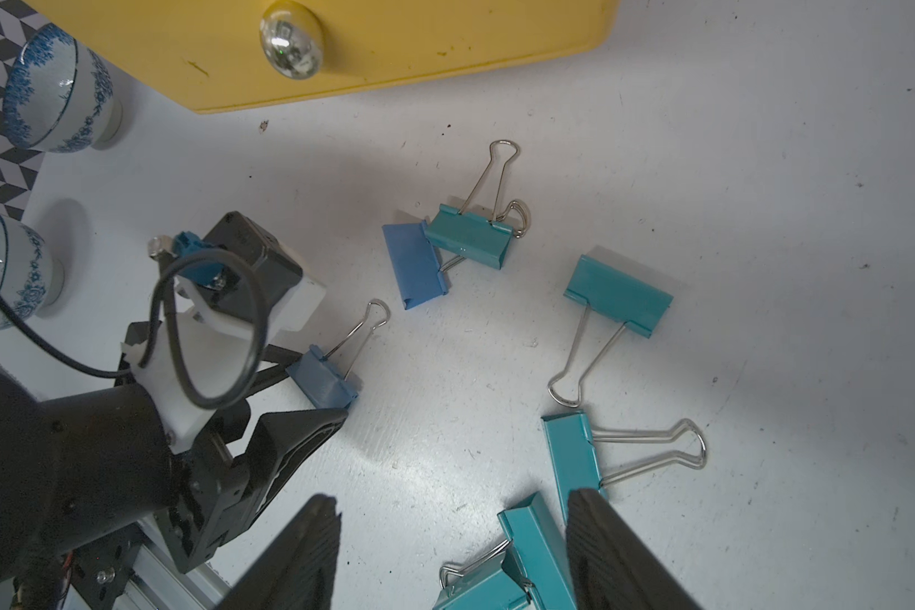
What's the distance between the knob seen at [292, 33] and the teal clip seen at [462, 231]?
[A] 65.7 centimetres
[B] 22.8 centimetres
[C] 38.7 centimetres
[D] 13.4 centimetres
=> D
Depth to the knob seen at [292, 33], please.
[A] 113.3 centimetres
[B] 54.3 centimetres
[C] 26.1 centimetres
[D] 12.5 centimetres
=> D
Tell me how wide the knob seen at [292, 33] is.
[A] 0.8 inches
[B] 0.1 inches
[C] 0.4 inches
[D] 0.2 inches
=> A
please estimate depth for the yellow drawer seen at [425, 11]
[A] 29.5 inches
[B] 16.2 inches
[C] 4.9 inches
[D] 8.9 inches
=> C
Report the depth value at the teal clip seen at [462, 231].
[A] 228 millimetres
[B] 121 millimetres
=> A
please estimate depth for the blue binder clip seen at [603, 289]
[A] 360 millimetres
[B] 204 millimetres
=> B
